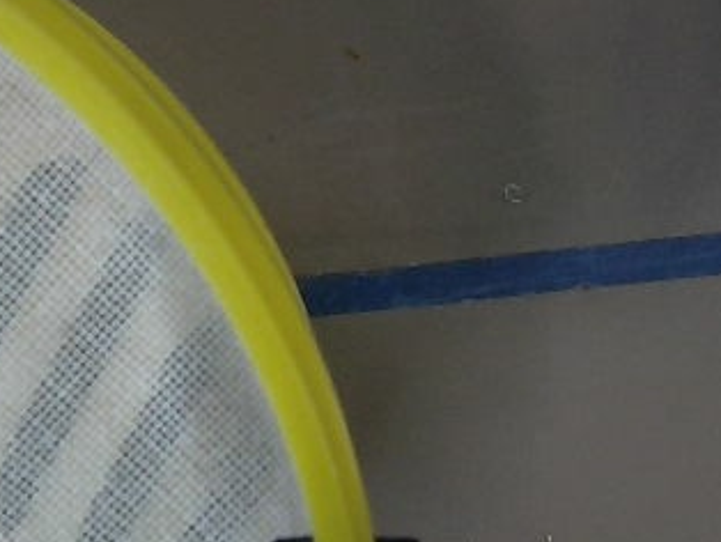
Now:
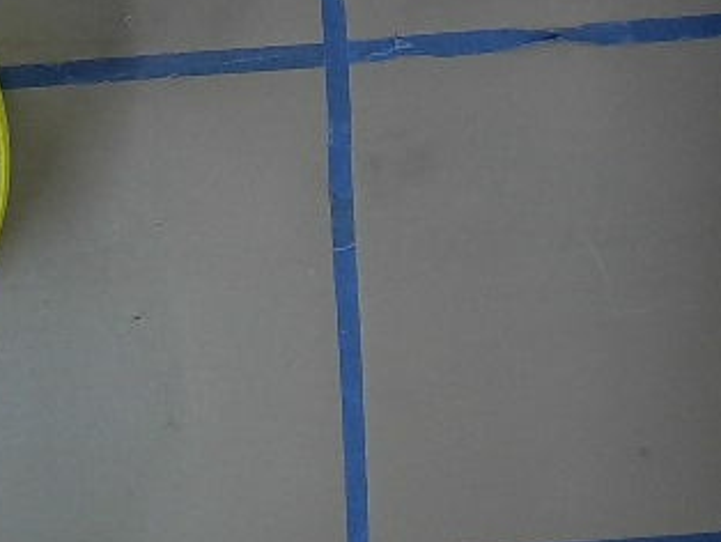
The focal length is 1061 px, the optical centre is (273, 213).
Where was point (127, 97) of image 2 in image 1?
[508, 322]
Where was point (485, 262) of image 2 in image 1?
out of view
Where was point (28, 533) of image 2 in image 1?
out of view
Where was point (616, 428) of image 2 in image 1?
out of view
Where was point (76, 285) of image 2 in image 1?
out of view
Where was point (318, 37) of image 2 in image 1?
out of view
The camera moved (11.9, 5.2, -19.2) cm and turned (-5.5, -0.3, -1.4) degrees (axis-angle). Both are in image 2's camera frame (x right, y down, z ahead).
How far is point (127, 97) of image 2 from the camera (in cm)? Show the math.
Same point in image 1: (508, 322)
Lens distortion: small
Without the rotation = (508, 322) rotated by (5.5, 0.3, 1.4) degrees = (511, 226)
Parallax in x = 511 - 127 = 384 px
Pixels from centre = 511 - 273 = 238 px
Depth = (focal length * move right - pixels from centre * move ahead) / parallax = (1061 * 11.9 - 238 * (-19.2)) / 384 = (12625.9 - (-4569.6)) / 384 = 17195.5 / 384 = 44.8 cm
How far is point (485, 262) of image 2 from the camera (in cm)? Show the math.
Same point in image 1: out of view, so can't triangulate
Depth ~ 46.6 cm
